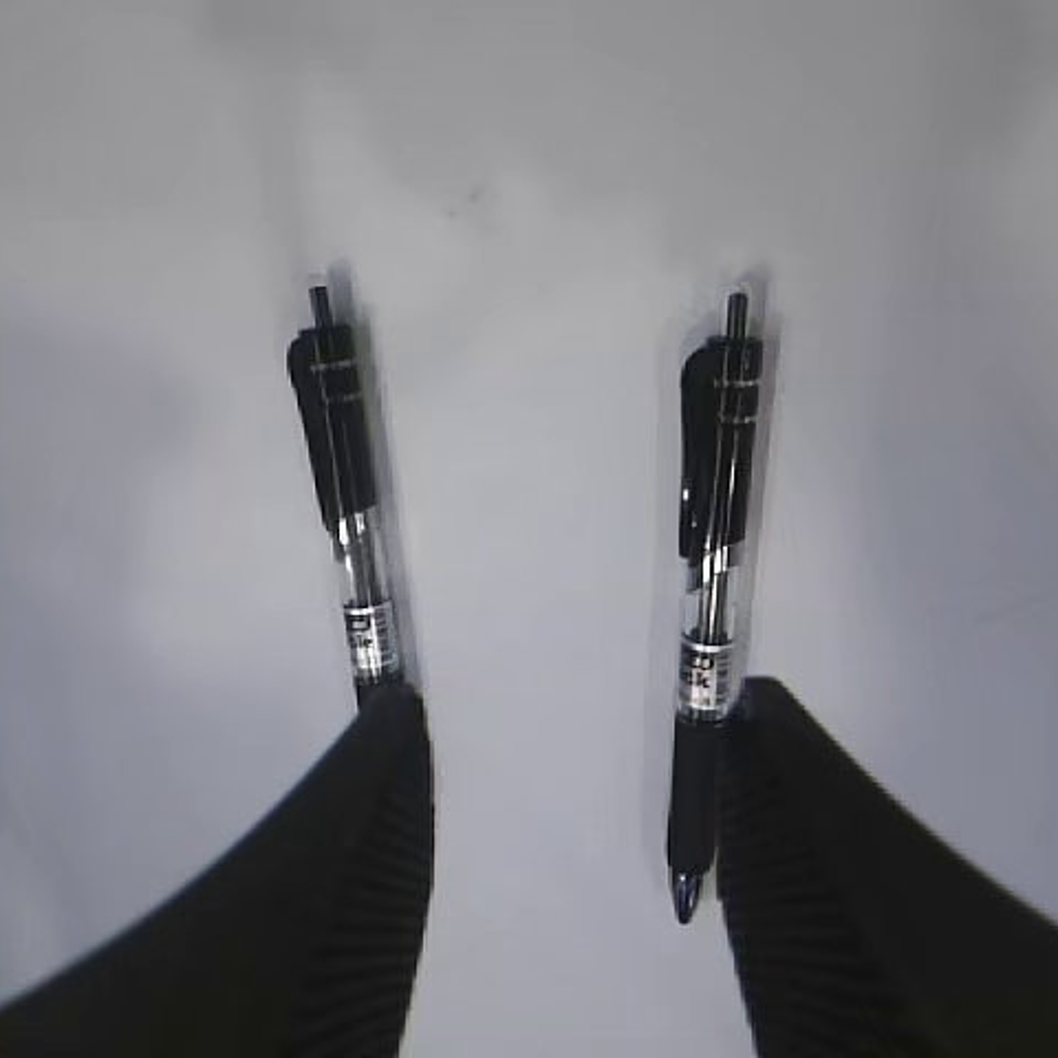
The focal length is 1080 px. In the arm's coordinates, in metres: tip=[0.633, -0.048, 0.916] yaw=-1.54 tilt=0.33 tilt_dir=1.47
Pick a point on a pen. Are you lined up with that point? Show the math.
Pen: pixel (717, 375)
Where the gripper would land: (731, 421)
Gap right in the image ≈ -0.003 m
Gap up in the image ≈ 0.009 m
Image right, in the arm's axes = (cos(yaw), sin(yaw)) = (cos(-1.54), sin(-1.54)) = (0.031, -1.000)
Image up, in the arm's axes = (-sin(yaw), cos(yaw)) = (1.000, 0.031)
Move = gap right * image right + gap up * image up = -0.003 * (0.031, -1.000) + 0.009 * (1.000, 0.031) = (0.009, 0.003) m
New position = tip + move = (0.633, -0.048) + (0.009, 0.003) = (0.642, -0.045) m
Distance to move = sqrt(0.009^2 + 0.003^2) = 0.009 m
Lined up (within 0.02 m)? 0.009 < 0.02, so yes
